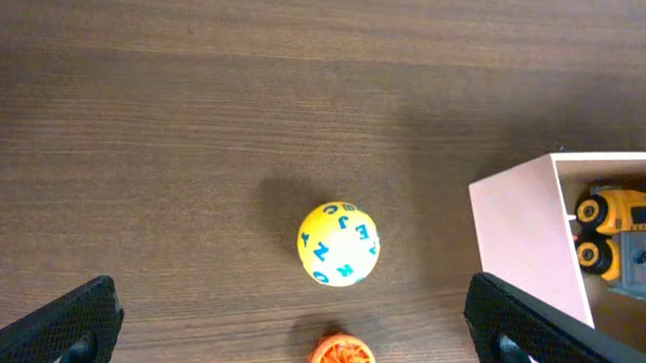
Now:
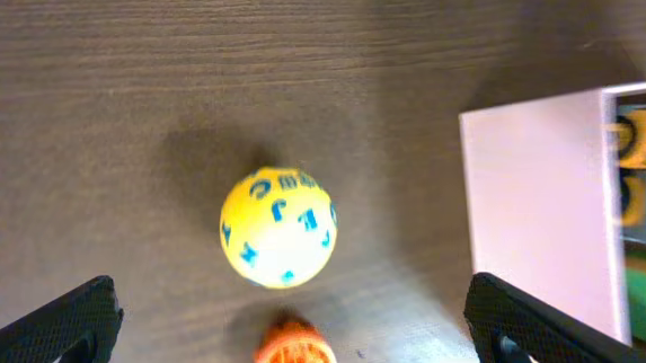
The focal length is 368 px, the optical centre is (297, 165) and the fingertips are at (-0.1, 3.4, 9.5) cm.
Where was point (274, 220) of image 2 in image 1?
[340, 227]
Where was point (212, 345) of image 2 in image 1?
[278, 343]
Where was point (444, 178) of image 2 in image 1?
[459, 232]
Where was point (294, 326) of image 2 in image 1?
[343, 334]
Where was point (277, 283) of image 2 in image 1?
[338, 277]
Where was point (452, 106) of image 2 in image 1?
[462, 180]
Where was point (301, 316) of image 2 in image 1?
[347, 329]
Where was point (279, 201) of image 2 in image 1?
[343, 216]
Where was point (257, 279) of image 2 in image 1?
[325, 270]
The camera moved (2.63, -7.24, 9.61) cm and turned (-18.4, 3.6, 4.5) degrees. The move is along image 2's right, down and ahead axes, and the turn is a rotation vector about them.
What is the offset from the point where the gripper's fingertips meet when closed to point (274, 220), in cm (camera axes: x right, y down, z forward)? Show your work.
Match in image 1: (340, 227)
Lens distortion: small
Without the rotation = (340, 227) rotated by (18.4, -3.6, -4.5) degrees = (317, 105)
Disparity in y = 105 − 220 = -115 px
Pixels from centre = 105 − 165 = -60 px
Depth = (focal length × move down − pixels from centre × move ahead) ÷ disparity = (368 × (-7.24) − (-60) × 9.61) ÷ (-115) = (-2664.32 − (-576.6)) ÷ (-115) = -2087.72 ÷ (-115) = 18.2 cm
Right of the camera = (x − centre x) × depth ÷ focal length = (274 − 297) × 18.2 ÷ 368 = -1.1 cm
Down from the camera = (y − centre y) × depth ÷ focal length = (220 − 165) × 18.2 ÷ 368 = 2.7 cm
Offset = (right, down, depth) − fingertips = (-1.1, 2.7, 18.2) − (-0.1, 3.4, 9.5) = (-1.0, -0.7, 8.7) cm
Would the fingertips close on that exact spot? no
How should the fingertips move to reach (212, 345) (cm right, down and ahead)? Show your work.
Match in image 1: (278, 343)
Lens distortion: small
Without the rotation = (278, 343) rotated by (18.4, -3.6, -4.5) degrees = (266, 215)
Disparity in y = 215 − 345 = -130 px
Pixels from centre = 215 − 165 = 50 px
Depth = (focal length × move down − pixels from centre × move ahead) ÷ disparity = (368 × (-7.24) − 50 × 9.61) ÷ (-130) = (-2664.32 − 480.5) ÷ (-130) = -3144.82 ÷ (-130) = 24.2 cm
Right of the camera ≈ -5.7 cm
Down from the camera ≈ 12.0 cm
Offset = (right, down, depth) − fingertips = (-5.7, 12.0, 24.2) − (-0.1, 3.4, 9.5) = (-5.6, 8.6, 14.7) cm
Would the fingertips close on that exact spot? no
